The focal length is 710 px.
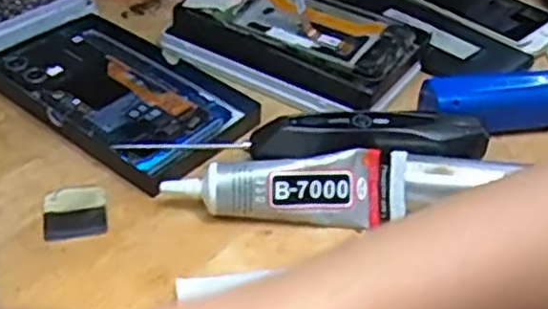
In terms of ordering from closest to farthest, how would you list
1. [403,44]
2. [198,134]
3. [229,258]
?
[229,258] < [198,134] < [403,44]

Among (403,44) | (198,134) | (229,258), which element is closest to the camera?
(229,258)

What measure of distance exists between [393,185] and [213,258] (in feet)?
0.35

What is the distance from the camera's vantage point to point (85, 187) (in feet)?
1.40

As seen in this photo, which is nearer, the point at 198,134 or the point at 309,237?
the point at 309,237

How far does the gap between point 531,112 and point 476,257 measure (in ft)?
0.86

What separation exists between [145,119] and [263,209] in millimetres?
111

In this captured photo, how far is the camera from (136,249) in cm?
39.4

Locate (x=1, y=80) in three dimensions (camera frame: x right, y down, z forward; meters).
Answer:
(-0.187, -0.051, 0.485)

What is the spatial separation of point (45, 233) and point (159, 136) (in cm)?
9.4

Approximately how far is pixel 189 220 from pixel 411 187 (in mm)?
130

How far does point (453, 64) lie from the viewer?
0.54m

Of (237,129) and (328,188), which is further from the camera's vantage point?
(237,129)

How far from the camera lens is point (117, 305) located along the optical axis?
359mm

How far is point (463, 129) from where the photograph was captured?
1.425 ft

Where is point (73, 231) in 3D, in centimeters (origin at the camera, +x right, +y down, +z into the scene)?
(-11.3, 4.4, 39.9)

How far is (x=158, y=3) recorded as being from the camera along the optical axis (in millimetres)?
619

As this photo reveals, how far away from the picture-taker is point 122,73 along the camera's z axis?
0.50 metres

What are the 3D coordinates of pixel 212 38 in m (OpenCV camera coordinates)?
(-0.046, -0.086, 0.526)

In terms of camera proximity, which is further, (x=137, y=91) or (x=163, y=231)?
(x=137, y=91)

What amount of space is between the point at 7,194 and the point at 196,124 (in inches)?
4.82

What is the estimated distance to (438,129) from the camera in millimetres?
433

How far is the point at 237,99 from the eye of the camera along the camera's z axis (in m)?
0.49
